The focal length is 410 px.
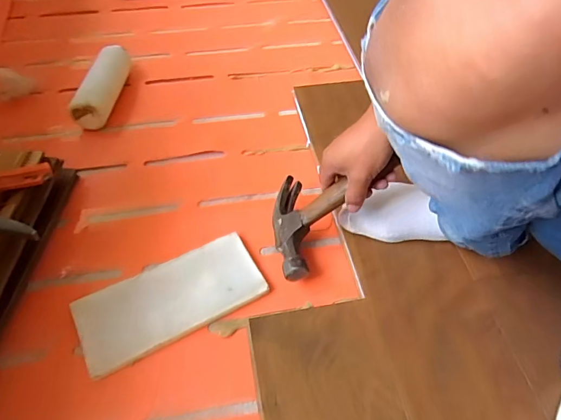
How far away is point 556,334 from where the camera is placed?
19.95 inches

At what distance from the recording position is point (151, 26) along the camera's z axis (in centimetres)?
91.0

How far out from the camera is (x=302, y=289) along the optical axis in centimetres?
54.2

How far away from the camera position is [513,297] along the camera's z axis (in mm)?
526

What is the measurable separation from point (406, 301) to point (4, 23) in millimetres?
974

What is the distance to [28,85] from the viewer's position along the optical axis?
0.75 m

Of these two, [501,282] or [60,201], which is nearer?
[501,282]

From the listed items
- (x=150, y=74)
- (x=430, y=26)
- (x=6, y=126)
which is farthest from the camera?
(x=150, y=74)

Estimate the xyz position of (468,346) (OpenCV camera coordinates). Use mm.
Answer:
(228, 165, 491)

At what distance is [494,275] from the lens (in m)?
0.54

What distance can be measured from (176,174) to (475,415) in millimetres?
520

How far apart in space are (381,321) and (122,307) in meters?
0.32

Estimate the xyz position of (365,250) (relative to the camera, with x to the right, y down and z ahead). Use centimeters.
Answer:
(11.8, 5.6, 56.7)

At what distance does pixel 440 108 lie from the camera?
0.660 ft

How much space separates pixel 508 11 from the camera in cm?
16.2

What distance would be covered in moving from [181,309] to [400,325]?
27.1 centimetres

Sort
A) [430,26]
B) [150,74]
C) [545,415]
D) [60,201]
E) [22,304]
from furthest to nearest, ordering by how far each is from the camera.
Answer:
[150,74], [60,201], [22,304], [545,415], [430,26]

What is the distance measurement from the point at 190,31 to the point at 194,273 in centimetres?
61.4

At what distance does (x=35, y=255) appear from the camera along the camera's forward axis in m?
0.56

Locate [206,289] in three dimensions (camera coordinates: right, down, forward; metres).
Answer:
(-0.095, 0.102, 0.522)

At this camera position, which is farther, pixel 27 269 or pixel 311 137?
pixel 311 137

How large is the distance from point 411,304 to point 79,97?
61.3cm

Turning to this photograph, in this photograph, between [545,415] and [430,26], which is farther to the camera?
[545,415]
